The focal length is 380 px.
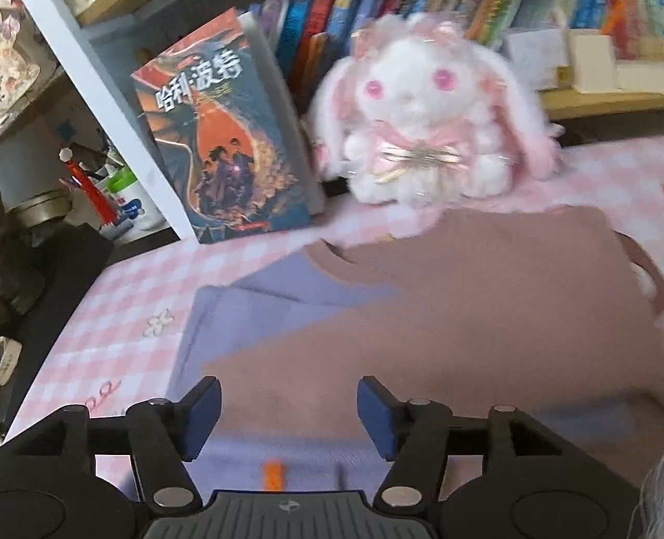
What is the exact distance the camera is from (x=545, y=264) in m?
0.234

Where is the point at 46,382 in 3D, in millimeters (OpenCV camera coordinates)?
(-345, 135, 365)

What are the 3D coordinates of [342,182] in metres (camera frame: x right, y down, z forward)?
(0.012, -0.091, 0.401)

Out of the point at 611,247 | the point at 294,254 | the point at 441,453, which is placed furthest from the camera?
the point at 294,254

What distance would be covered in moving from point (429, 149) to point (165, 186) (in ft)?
1.022

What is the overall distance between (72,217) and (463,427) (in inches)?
27.56

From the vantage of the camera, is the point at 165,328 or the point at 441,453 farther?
the point at 165,328

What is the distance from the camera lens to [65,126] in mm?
675

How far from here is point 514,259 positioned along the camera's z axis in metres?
0.253

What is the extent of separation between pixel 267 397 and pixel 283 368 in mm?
22

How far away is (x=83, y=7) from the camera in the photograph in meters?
0.294

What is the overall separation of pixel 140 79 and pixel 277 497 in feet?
1.473

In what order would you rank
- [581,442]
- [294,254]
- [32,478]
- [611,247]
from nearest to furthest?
[32,478] → [581,442] → [611,247] → [294,254]

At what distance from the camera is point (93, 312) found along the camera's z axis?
44.4 centimetres

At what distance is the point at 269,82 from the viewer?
0.334m

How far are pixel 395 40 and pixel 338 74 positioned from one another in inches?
2.58

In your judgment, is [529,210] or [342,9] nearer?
[529,210]

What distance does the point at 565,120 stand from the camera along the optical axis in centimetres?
35.9

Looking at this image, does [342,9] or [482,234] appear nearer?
[482,234]

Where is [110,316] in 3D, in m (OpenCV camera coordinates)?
(-0.271, 0.056, 0.419)

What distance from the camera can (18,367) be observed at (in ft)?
1.202

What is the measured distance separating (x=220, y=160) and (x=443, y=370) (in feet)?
0.994

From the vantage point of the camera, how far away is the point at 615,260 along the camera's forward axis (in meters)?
0.206
